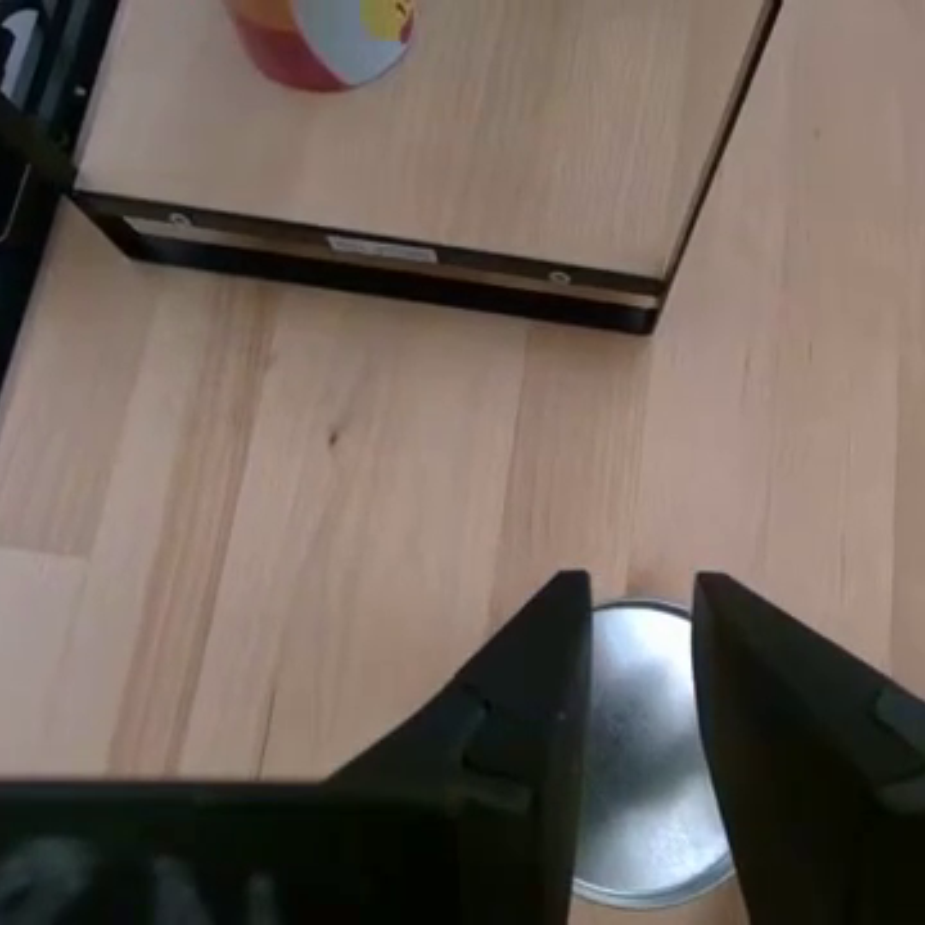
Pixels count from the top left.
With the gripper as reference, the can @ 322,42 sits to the left.
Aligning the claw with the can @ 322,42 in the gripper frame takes 0.09 m to the left and 0.09 m up.
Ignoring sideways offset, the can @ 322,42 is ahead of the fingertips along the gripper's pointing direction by 0.21 m.
